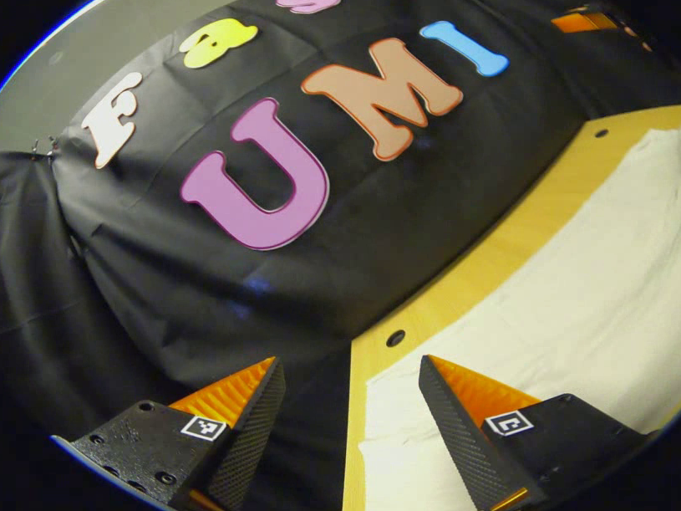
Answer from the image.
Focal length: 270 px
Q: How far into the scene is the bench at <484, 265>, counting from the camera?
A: 0.542 m
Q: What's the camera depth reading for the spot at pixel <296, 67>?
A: 0.519 m
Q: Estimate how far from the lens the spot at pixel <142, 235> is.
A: 0.590 m
